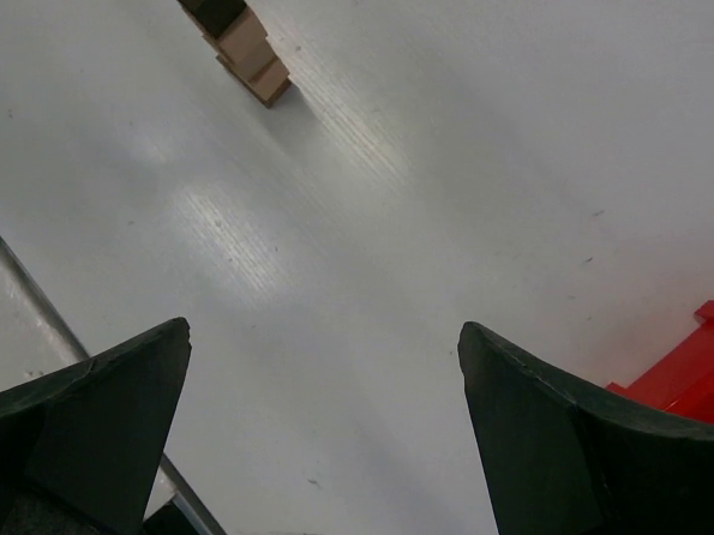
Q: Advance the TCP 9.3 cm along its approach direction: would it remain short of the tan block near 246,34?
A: Yes.
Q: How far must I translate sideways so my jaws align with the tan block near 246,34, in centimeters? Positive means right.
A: -5.6
